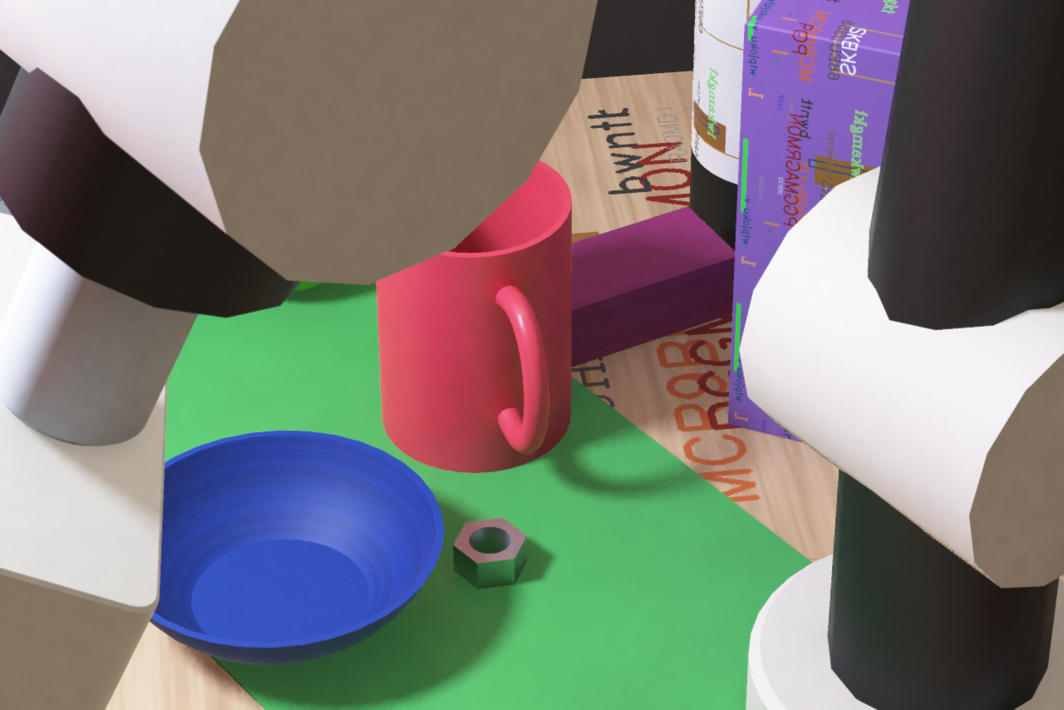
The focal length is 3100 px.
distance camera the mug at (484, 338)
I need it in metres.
From the lens, the mug at (484, 338) is about 1.24 m away.
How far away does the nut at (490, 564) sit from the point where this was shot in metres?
Relative to the camera, the nut at (490, 564) sits at a depth of 1.21 m.
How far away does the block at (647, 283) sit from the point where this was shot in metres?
The depth of the block at (647, 283) is 1.33 m.
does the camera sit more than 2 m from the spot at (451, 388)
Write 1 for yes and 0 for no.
0
